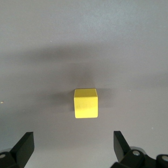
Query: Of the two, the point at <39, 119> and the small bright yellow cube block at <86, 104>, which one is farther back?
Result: point at <39, 119>
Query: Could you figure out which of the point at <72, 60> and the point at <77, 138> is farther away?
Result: point at <77, 138>
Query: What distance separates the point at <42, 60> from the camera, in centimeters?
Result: 29.9
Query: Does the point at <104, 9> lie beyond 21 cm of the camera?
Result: Yes.
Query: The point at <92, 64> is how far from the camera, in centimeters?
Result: 30.1
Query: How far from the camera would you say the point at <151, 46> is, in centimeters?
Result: 28.7
